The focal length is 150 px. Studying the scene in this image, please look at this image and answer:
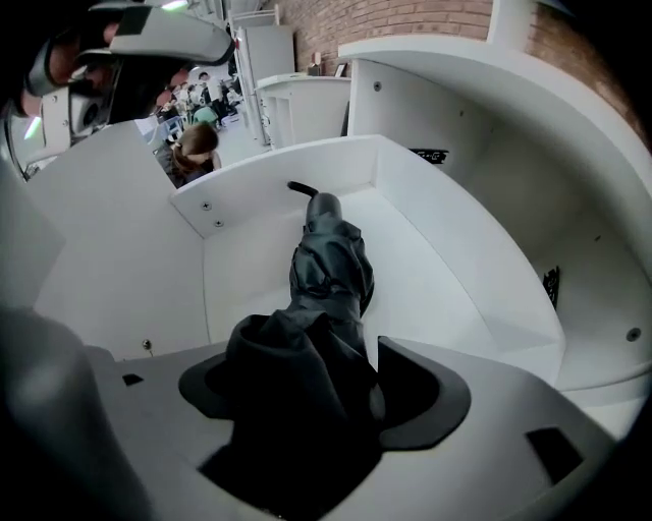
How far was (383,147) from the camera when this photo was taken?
18.0cm

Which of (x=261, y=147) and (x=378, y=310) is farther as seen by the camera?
(x=261, y=147)

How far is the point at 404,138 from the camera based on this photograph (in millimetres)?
220

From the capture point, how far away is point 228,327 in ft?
0.464

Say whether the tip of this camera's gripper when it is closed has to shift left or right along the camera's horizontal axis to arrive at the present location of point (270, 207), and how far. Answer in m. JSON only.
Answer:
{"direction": "left", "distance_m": 0.066}

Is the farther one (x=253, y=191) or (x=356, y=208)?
(x=356, y=208)

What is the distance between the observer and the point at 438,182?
0.131 meters

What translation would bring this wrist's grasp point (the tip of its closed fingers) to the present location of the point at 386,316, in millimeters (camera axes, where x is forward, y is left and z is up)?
(33, -68, -1)

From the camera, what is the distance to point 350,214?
206mm

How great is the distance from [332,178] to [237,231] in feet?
0.499

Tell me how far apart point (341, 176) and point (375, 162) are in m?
0.058

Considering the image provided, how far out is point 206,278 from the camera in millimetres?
168

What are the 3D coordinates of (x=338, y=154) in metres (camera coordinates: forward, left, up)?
(0.180, -0.019, 0.142)

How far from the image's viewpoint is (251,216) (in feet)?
0.647

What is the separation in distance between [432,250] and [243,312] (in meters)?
0.230

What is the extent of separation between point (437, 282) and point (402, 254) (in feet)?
0.168

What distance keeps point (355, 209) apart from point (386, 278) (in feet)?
0.354

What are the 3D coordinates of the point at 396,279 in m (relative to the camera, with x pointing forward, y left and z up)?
(0.157, -0.079, -0.020)

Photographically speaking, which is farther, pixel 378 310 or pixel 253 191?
pixel 253 191

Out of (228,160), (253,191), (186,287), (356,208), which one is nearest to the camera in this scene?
(186,287)

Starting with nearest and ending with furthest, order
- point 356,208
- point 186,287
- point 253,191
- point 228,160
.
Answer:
point 186,287 → point 253,191 → point 356,208 → point 228,160

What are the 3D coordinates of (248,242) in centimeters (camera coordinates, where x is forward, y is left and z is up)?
(18.8, 9.8, 2.4)

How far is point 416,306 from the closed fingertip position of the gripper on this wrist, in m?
0.107

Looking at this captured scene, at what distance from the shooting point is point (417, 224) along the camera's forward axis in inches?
7.07

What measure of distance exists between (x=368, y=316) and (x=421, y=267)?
0.087 metres

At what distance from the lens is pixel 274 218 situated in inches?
8.03
